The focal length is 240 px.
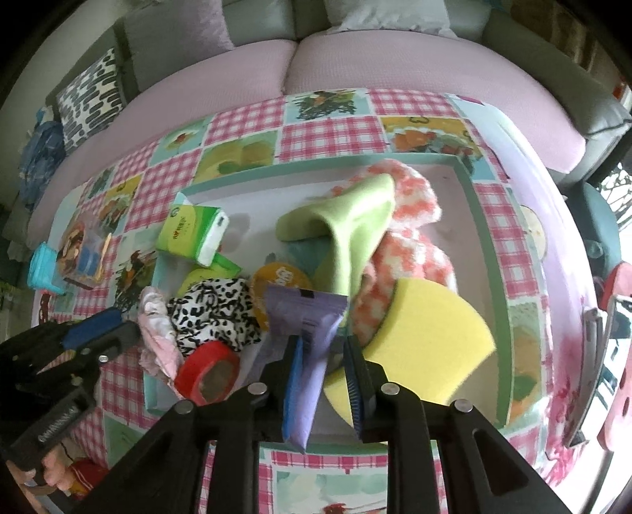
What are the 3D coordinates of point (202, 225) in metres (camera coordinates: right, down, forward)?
(-0.093, -0.042, 0.173)

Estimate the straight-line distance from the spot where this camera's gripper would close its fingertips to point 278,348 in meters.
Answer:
0.034

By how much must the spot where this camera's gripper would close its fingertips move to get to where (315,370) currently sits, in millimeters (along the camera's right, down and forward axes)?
(-4, 12, -7)

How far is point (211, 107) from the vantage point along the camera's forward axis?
1.145 ft

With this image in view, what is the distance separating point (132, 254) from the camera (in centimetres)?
24.6

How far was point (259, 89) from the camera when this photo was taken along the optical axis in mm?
363

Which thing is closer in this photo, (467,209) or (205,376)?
(205,376)

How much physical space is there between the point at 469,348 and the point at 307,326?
9.5 centimetres

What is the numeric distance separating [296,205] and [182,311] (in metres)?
0.138

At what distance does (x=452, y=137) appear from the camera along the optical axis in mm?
225

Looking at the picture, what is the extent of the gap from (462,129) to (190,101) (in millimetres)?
534

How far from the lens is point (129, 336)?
0.127 m

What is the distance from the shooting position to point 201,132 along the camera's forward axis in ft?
0.987

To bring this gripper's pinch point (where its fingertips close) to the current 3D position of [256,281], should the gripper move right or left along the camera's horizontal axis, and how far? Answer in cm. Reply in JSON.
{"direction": "left", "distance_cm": 4.6}

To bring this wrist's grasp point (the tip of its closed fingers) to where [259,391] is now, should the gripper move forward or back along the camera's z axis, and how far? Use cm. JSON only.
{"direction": "back", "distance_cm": 5.4}

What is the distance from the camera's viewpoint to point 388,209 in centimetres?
14.9

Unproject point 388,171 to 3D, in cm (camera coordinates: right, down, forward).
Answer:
(5.2, -8.1, 16.6)

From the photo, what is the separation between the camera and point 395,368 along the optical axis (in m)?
0.122

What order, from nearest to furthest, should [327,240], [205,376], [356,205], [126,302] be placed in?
[356,205], [205,376], [327,240], [126,302]

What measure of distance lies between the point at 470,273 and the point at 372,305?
0.088 meters

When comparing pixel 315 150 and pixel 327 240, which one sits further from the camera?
pixel 315 150

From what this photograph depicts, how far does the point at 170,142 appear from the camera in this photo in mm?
311

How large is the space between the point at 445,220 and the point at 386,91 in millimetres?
245

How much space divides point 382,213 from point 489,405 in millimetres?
161

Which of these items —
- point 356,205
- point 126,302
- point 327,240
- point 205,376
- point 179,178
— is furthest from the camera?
point 179,178

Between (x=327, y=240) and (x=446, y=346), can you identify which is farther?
(x=327, y=240)

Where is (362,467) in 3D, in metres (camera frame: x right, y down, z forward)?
(0.033, 0.146, 0.144)
